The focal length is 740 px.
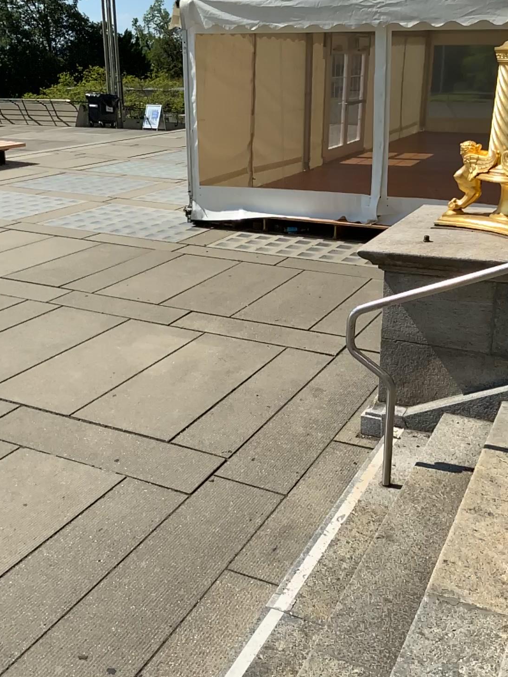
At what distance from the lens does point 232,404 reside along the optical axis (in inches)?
186

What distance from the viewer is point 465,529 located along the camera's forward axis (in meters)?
2.91

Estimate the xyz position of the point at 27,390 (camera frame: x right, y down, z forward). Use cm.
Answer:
(-150, 34, 488)

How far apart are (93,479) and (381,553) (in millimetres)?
1707

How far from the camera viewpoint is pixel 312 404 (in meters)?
4.75

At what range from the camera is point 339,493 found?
12.3 ft

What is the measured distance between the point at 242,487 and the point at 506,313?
165 centimetres

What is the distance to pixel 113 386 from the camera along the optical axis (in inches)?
194

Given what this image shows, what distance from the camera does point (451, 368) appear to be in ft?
13.4

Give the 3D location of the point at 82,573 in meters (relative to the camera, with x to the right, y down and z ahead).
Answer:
(-0.74, 1.02, 3.23)

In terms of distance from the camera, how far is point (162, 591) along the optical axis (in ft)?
10.3

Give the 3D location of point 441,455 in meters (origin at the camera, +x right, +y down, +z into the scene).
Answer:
(0.93, 0.59, 3.70)

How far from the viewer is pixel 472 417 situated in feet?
13.1

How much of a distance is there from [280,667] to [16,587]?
125 cm

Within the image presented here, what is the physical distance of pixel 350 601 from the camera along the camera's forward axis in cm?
275

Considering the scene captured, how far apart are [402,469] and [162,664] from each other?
156cm
